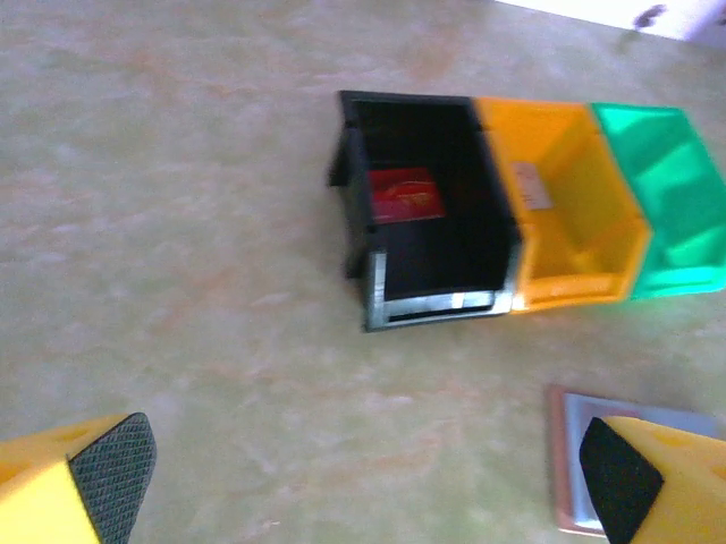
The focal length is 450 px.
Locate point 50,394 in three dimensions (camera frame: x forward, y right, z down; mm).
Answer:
(282, -200, 79)

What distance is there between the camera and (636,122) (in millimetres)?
444

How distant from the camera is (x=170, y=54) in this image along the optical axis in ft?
1.376

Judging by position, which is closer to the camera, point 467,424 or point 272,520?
point 272,520

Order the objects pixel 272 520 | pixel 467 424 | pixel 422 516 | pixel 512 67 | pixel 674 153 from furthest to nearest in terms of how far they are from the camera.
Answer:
1. pixel 512 67
2. pixel 674 153
3. pixel 467 424
4. pixel 422 516
5. pixel 272 520

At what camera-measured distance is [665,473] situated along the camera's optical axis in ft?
0.241

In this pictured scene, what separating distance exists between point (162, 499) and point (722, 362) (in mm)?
497

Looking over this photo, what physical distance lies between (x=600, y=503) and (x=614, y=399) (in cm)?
33.6

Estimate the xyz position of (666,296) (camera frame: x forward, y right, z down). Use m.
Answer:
(0.442, 0.304, 0.025)

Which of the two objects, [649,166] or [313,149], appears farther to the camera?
[649,166]

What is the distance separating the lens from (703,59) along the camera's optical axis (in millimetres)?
654

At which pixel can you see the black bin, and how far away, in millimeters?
(431, 217), 406 millimeters

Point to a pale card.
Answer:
(528, 187)

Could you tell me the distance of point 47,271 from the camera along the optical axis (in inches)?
12.30

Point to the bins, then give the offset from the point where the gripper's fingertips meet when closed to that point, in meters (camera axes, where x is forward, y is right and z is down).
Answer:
(442, 249), offset (0.299, 0.069, -0.049)

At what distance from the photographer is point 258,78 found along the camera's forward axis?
0.433 meters

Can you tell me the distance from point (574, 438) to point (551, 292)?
115 mm

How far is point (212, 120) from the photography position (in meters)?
0.400

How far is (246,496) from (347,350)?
120 millimetres

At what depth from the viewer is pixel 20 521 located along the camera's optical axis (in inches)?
2.53
